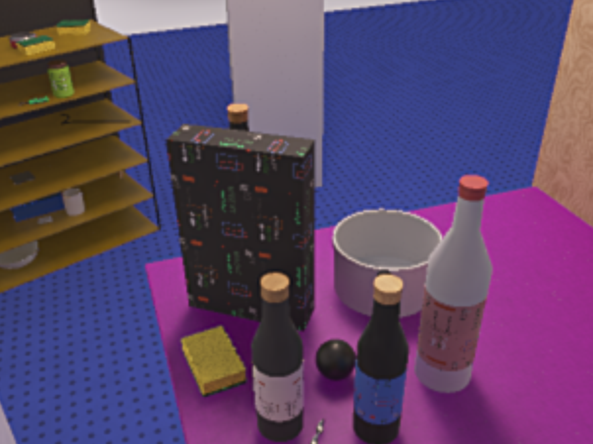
Q: Which is at less depth: the box at pixel (x=244, y=217) or the bottle at pixel (x=381, y=368)? Reply in plain English.
A: The bottle is closer to the camera.
Q: camera to the ball at pixel (x=336, y=360) longer than camera to the point at (x=374, y=213)? Return a boolean.
A: false
Q: Depth check: which is nearer the camera, the point at (x=301, y=401) or the point at (x=232, y=260)? Reply in plain English.
A: The point at (x=301, y=401) sits closer.
Q: What distance separates the point at (x=370, y=276) from the camera? Reply in plain English.
A: About 93.0 centimeters.
Q: How far away from the viewer does the point at (x=358, y=305) sit? Reply in plain English.
A: About 97.3 centimeters.
Q: Is the point at (x=328, y=258) at less than 60 centimeters from the camera? Return a boolean.
A: false
